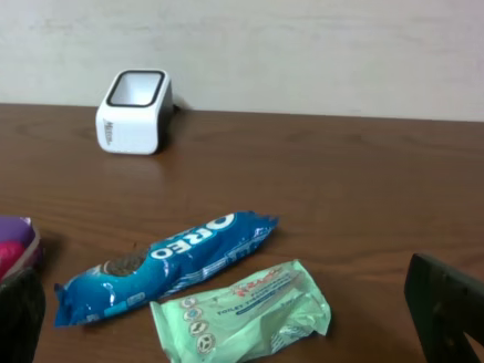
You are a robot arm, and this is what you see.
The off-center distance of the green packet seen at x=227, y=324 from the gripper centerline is 7 mm to the right.
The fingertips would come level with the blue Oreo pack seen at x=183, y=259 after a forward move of 160 mm.
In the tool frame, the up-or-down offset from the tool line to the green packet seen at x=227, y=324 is 124 mm down.
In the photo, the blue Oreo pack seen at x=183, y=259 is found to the left of the gripper.
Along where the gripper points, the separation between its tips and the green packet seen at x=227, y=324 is 98 mm.
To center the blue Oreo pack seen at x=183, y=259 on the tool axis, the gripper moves 28 mm to the left and 122 mm down.
